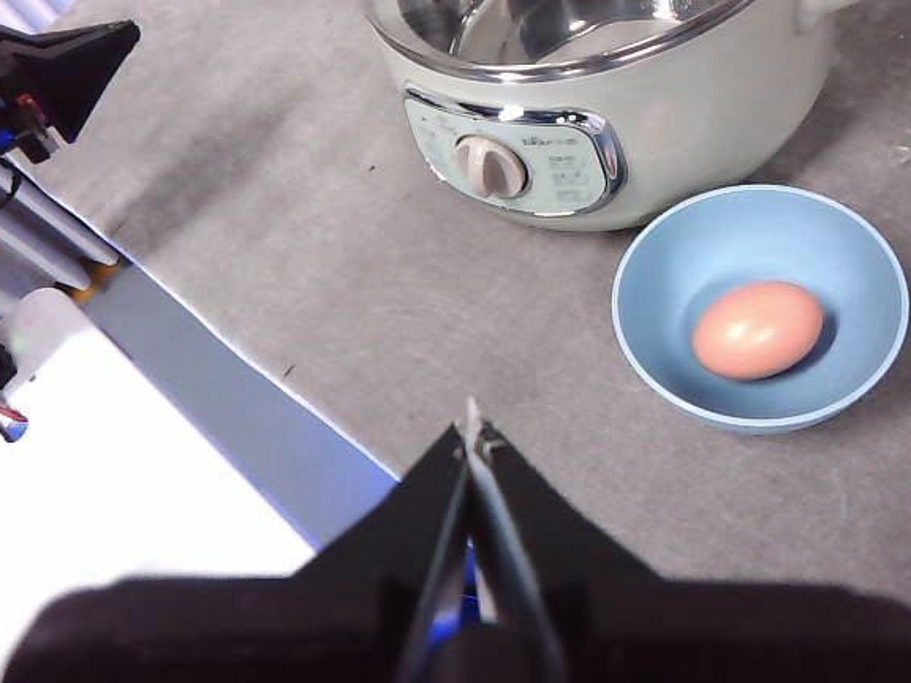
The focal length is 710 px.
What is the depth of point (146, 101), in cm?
62.5
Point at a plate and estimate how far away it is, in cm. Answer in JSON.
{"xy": [650, 296], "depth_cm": 35.5}
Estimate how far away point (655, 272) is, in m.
0.354
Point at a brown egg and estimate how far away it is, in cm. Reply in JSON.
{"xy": [759, 329], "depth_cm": 32.6}
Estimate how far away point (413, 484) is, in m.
0.102
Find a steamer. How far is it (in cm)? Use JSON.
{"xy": [619, 100], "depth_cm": 30.4}
